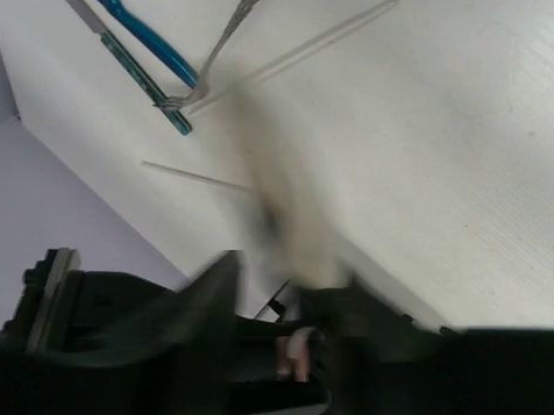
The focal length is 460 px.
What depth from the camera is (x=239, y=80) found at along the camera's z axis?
34.4 centimetres

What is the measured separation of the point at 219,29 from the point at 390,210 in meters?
0.178

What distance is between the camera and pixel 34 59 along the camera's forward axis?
0.556 metres

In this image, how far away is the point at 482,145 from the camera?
9.80 inches

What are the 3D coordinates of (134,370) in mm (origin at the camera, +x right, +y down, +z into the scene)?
(-15, 18, 49)

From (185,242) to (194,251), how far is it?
0.018 meters

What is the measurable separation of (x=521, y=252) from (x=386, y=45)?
15.3 centimetres

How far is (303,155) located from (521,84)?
0.170 m

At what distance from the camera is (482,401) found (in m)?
0.031

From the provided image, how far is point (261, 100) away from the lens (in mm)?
343

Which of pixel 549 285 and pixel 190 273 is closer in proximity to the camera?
pixel 549 285

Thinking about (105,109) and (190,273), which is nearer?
(105,109)

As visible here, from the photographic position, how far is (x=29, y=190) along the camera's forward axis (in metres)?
0.716

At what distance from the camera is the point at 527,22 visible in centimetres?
19.7

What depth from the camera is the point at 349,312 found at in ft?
0.301

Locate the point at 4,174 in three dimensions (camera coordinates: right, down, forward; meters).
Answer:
(-0.422, -0.050, 0.715)

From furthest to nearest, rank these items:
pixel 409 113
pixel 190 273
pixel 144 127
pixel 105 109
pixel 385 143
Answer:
pixel 190 273
pixel 105 109
pixel 144 127
pixel 385 143
pixel 409 113

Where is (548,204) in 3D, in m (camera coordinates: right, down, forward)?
(0.151, -0.002, 0.245)

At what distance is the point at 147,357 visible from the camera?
6.3cm

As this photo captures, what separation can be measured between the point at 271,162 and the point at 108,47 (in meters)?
0.187

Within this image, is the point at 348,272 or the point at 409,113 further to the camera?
the point at 348,272

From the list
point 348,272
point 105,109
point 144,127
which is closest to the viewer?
point 348,272

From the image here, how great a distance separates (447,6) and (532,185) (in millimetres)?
107
